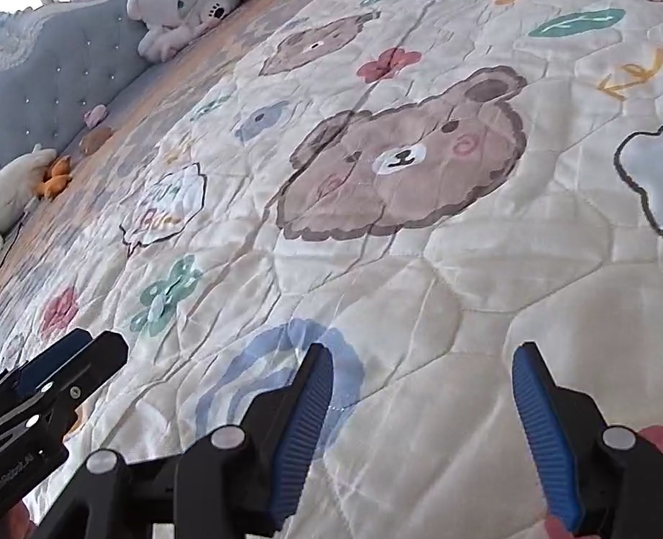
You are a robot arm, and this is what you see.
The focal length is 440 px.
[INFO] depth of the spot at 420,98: 15.5 inches
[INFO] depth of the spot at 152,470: 3.2 inches
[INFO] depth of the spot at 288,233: 14.0 inches
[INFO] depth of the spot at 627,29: 12.1 inches
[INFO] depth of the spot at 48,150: 57.5 inches
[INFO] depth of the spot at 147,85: 63.6 inches
